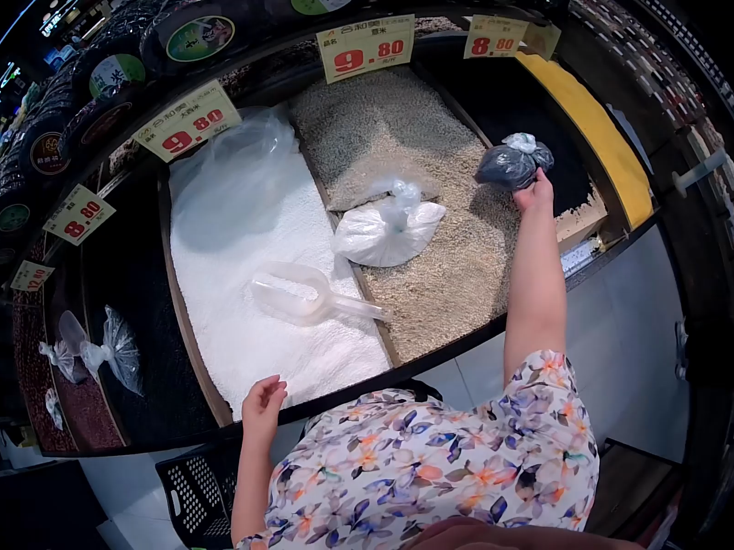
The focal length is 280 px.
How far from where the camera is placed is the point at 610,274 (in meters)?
1.208

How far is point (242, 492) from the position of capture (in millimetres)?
300

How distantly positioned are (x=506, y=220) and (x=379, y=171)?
31.2 centimetres

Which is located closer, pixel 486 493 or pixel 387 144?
pixel 486 493

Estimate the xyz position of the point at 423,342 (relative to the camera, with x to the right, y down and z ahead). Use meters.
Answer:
(0.115, 0.135, 0.548)

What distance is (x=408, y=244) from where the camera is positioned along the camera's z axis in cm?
51.8

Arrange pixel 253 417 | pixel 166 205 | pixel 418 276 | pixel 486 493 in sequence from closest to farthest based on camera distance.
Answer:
pixel 486 493, pixel 253 417, pixel 418 276, pixel 166 205

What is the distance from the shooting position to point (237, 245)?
588mm

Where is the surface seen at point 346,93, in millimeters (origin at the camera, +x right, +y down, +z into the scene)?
(-44, -450, 591)

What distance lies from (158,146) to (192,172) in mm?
181

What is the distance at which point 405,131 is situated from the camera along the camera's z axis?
607 mm

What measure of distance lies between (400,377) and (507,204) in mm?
455

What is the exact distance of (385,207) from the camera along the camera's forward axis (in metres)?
0.425

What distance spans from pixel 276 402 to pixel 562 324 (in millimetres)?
447

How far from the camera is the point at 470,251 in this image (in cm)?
55.9

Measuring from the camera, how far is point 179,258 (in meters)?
0.568

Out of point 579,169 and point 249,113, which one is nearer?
point 249,113

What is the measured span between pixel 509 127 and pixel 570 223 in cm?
30.6

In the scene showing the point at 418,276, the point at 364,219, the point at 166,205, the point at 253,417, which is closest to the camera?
the point at 253,417

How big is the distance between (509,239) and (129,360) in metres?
0.947

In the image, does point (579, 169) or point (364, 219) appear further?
point (579, 169)

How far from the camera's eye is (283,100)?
0.642 metres

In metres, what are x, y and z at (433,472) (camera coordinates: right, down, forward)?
(0.066, 0.188, 0.216)
